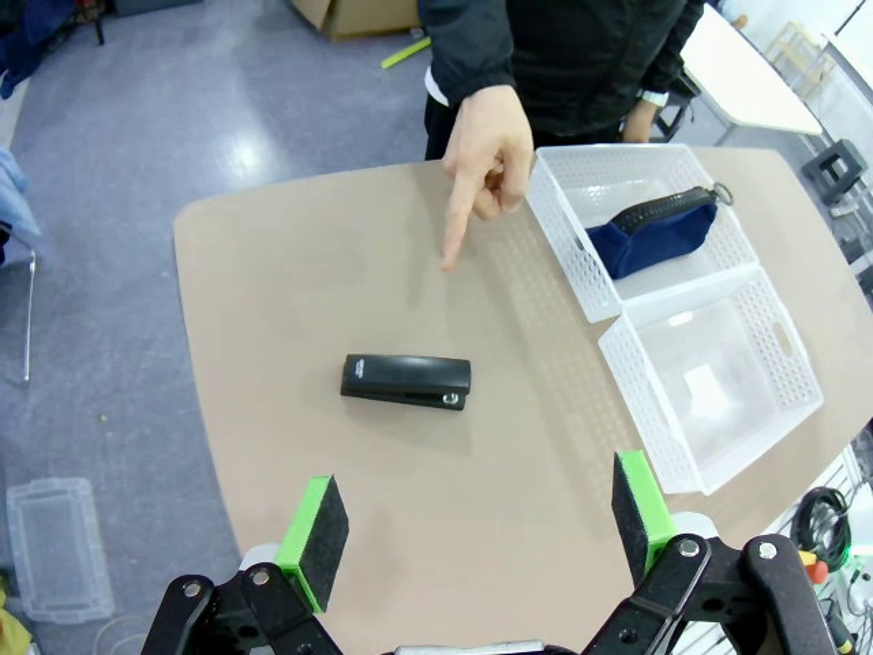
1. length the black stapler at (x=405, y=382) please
113 mm
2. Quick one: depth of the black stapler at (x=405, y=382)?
426 mm
